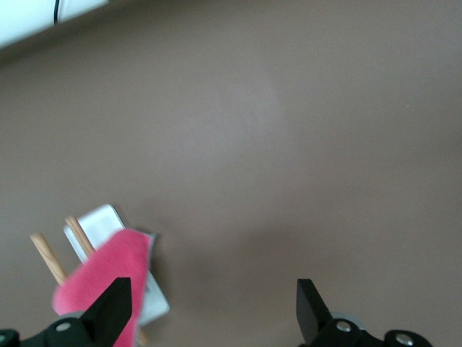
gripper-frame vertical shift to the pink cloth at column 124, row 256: 8 centimeters down
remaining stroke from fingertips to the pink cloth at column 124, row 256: 26 centimeters
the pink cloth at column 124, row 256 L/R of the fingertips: left
